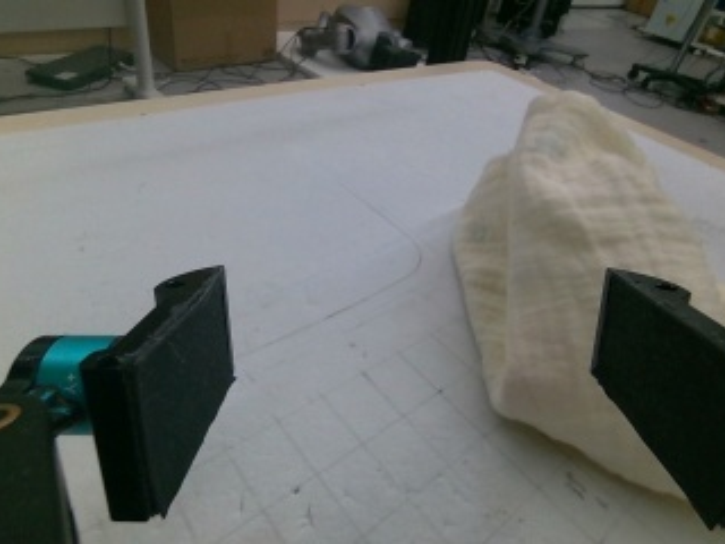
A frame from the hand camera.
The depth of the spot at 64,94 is 183.3 centimeters.
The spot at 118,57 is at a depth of 201.9 centimeters.
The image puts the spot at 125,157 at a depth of 29.8 centimeters.
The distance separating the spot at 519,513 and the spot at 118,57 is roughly 234.4 centimeters.
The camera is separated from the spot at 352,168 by 32.7 centimeters.
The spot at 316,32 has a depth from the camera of 241.3 centimeters.
